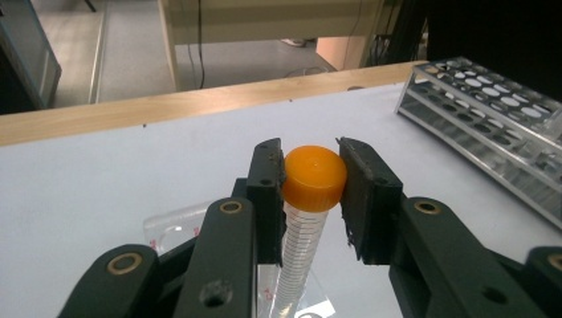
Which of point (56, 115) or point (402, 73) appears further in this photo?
point (402, 73)

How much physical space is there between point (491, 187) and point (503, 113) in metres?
0.082

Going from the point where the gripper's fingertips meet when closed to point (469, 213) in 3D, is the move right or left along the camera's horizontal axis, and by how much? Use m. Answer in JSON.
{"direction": "right", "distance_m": 0.181}

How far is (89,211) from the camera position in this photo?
0.824 ft

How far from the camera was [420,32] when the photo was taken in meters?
1.366

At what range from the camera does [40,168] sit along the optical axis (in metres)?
0.283

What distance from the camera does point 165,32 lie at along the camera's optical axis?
55.75 inches

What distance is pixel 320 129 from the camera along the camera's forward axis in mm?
374

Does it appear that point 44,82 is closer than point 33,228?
No

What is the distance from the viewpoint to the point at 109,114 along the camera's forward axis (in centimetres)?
38.8

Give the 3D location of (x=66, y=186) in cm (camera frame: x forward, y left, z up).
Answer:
(27.0, 20.2, -2.6)

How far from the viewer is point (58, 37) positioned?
7.080 feet

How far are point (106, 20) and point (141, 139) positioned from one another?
9.420 feet

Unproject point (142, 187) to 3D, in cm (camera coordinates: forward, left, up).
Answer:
(27.6, 13.3, -2.7)

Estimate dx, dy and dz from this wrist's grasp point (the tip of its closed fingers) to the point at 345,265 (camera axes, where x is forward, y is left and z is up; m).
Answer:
(0.123, -0.043, -0.085)

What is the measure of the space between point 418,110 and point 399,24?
1.193 metres

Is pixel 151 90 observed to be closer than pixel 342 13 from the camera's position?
No

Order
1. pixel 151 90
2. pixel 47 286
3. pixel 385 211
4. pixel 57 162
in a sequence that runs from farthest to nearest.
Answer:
pixel 151 90, pixel 57 162, pixel 47 286, pixel 385 211

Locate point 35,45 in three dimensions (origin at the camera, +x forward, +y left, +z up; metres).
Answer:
(1.343, 1.155, 0.534)

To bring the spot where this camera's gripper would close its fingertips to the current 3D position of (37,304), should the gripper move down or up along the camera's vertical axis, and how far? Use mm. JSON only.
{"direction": "down", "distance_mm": 96}

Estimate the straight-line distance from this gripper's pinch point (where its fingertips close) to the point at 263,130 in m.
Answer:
0.255

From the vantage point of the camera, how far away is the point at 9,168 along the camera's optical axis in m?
0.279

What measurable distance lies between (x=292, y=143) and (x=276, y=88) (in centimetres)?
17.1

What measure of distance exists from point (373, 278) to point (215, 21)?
4.627 ft

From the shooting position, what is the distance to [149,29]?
245.1 cm

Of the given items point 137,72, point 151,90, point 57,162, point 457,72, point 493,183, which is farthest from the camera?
point 137,72

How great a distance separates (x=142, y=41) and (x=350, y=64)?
1613mm
